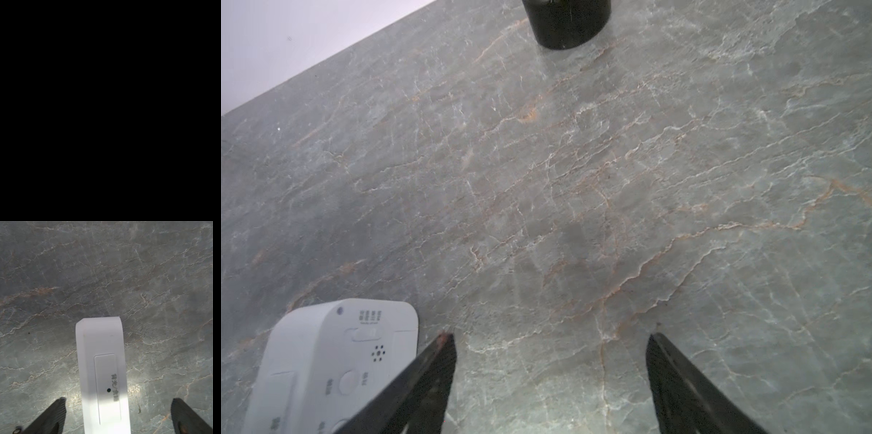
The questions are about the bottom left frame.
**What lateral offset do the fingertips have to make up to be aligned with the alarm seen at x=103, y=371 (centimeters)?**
Left by 1.1 centimeters.

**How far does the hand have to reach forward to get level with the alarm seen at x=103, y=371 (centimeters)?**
3.1 centimeters.

